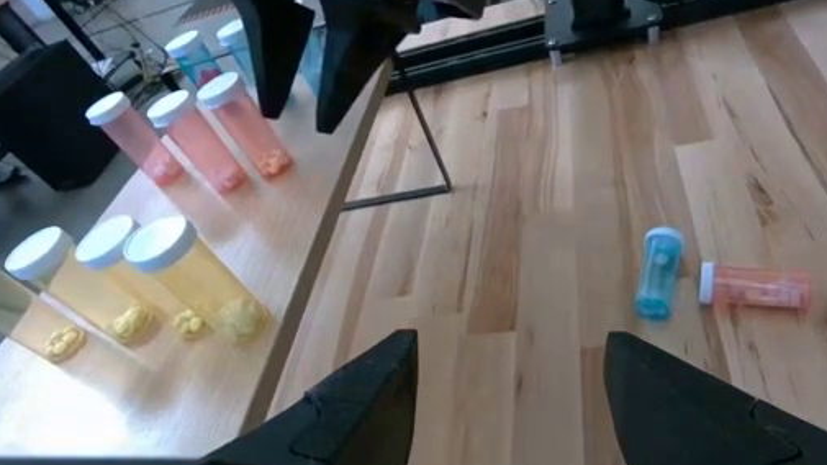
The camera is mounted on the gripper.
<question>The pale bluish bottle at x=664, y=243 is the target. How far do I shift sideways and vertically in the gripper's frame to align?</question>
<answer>Move 120 mm right and 55 mm down.</answer>
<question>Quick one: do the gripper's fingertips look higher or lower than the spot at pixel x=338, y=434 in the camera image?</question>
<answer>The gripper's fingertips are higher in the camera image.</answer>
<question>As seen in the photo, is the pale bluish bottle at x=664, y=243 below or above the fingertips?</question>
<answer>The pale bluish bottle at x=664, y=243 appears above the fingertips in the photo.</answer>
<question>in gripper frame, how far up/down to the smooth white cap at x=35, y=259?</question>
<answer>It's 20 mm down in the gripper's frame.</answer>
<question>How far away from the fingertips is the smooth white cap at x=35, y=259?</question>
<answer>My estimate: 234 mm.</answer>
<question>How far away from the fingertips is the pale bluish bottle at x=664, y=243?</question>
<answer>My estimate: 284 mm.</answer>
